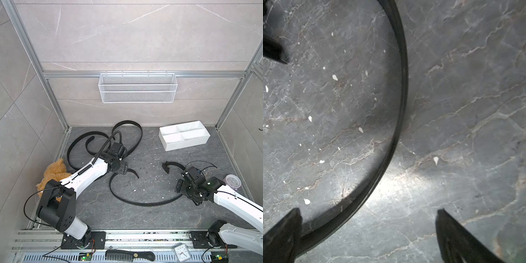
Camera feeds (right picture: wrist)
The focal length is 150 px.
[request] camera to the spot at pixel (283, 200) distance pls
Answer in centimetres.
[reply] 17.0 cm
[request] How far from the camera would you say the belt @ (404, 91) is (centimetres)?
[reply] 14.3 cm
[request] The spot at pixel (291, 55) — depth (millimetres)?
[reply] 142 mm
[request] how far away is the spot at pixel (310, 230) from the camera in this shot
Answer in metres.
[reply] 0.174 m
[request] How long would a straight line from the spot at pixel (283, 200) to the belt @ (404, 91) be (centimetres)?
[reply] 19.5 cm
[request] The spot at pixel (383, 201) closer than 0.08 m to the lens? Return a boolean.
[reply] False
